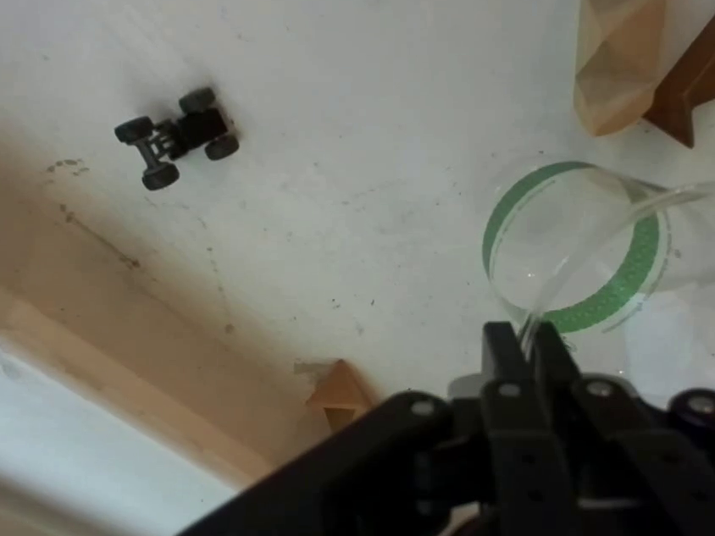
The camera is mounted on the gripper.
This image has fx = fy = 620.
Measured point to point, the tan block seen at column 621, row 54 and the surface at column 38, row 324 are 25.8 centimeters apart.
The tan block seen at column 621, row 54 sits 23.1 centimeters from the camera.
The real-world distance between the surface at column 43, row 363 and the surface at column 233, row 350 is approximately 9.7 centimeters.
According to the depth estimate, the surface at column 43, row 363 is 21.0 centimeters from the camera.
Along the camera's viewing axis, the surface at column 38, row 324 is 27.0 centimeters out.
